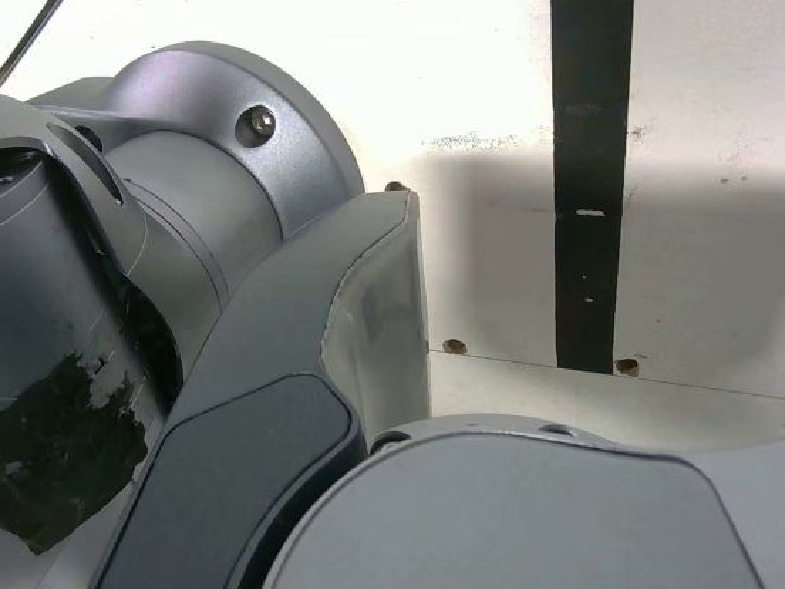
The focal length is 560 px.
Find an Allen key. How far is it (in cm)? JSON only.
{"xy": [53, 4], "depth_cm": 19.0}
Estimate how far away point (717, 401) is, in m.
0.196
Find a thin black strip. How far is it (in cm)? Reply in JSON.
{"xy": [588, 134], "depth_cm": 15.7}
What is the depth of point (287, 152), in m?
0.175
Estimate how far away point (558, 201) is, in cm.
17.2
